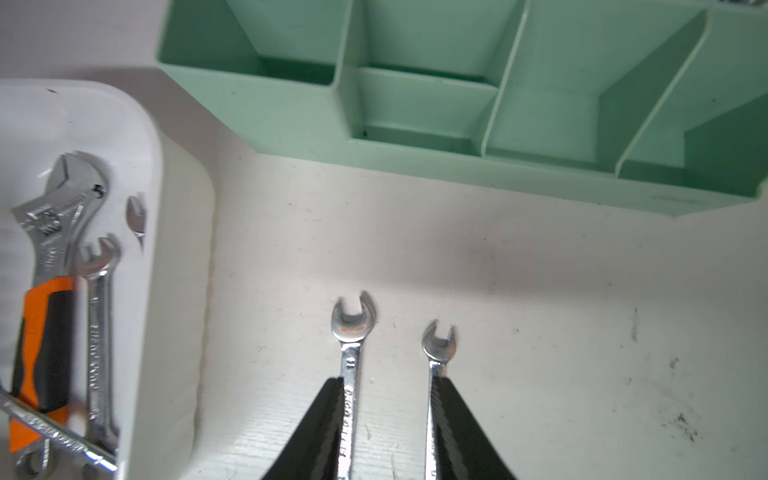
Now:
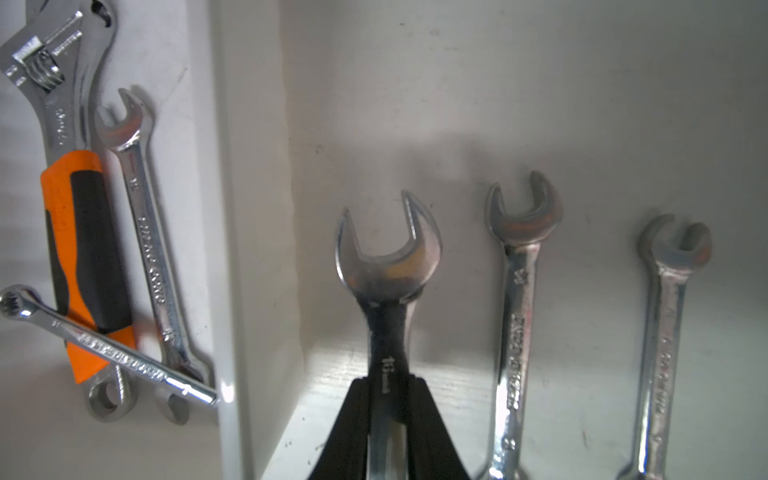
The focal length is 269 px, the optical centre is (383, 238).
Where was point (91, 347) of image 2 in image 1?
[30, 424]
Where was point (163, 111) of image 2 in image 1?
[127, 252]
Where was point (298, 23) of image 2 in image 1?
[226, 205]
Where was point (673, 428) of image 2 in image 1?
hidden
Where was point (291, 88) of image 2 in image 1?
[217, 241]
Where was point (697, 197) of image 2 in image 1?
[448, 313]
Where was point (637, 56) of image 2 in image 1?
[412, 235]
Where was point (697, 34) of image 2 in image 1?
[440, 226]
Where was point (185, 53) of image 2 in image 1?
[150, 215]
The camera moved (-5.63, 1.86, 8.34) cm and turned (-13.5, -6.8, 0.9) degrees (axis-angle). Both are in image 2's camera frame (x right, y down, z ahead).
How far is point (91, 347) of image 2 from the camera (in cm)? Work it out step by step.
Same point in image 1: (30, 424)
Lens distortion: small, but non-square pixels can throw off triangulation
Estimated depth ≈ 12.1 cm
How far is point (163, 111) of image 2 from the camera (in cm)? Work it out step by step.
Same point in image 1: (127, 252)
Lens distortion: small, but non-square pixels can throw off triangulation
Estimated depth ≈ 12.7 cm
